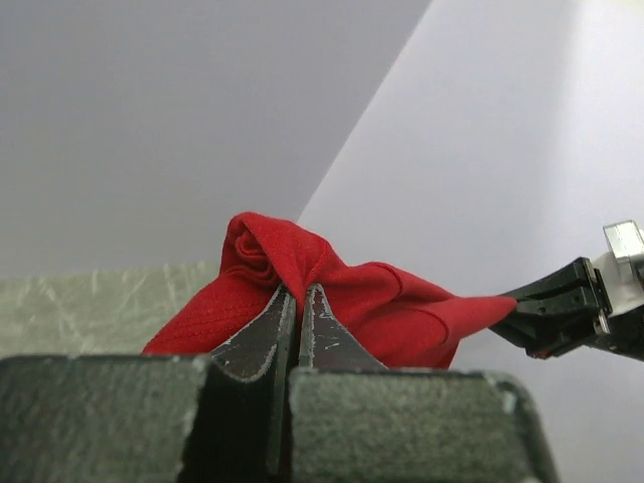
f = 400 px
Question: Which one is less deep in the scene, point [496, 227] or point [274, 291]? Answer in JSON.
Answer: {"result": "point [274, 291]"}

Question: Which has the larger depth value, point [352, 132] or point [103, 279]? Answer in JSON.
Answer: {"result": "point [352, 132]"}

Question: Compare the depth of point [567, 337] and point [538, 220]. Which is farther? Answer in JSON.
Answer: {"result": "point [538, 220]"}

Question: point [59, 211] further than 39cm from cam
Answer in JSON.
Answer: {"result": true}

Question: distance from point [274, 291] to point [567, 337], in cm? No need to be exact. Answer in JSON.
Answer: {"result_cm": 37}

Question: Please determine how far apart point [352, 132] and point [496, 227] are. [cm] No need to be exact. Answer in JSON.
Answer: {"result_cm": 42}

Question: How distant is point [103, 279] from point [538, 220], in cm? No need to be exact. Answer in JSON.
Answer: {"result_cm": 84}

